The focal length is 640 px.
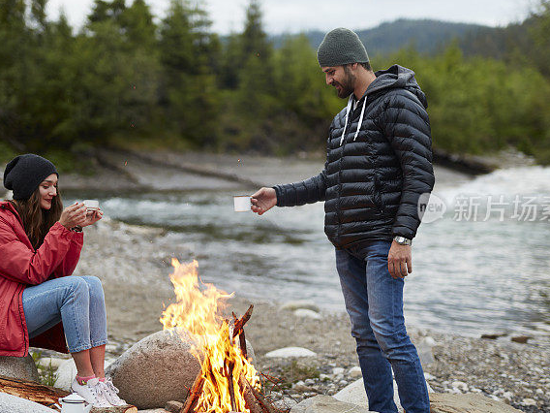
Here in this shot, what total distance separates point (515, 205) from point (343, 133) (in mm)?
23886

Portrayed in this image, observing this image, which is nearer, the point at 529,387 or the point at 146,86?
the point at 529,387

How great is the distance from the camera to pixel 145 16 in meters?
45.9

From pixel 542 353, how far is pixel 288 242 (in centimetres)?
959

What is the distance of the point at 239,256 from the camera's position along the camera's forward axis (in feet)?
46.6

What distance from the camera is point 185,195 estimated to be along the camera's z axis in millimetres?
29104

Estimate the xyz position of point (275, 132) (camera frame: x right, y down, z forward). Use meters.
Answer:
(0.02, -5.62, 48.35)

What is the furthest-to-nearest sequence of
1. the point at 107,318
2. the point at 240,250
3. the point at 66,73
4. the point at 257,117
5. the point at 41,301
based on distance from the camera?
the point at 257,117 → the point at 66,73 → the point at 240,250 → the point at 107,318 → the point at 41,301

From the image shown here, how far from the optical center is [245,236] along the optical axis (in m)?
17.3

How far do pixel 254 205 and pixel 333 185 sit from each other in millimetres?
555

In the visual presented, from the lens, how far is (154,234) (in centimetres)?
1666

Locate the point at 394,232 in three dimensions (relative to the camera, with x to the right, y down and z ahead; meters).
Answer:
(0.64, 0.14, 3.45)

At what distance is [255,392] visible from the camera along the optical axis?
4.17 meters

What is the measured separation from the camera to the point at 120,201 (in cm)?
2604

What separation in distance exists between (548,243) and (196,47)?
3569cm

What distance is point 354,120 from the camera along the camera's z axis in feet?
12.3

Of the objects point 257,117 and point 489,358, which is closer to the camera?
point 489,358

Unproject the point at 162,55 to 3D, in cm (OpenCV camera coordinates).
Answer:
(-782, -1044, 4380)

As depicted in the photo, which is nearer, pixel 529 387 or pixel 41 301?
pixel 41 301

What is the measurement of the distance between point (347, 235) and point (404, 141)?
2.06 feet

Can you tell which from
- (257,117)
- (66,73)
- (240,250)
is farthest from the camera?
(257,117)

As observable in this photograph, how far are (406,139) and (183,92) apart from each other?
4141 cm

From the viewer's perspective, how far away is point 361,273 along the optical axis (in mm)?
3846
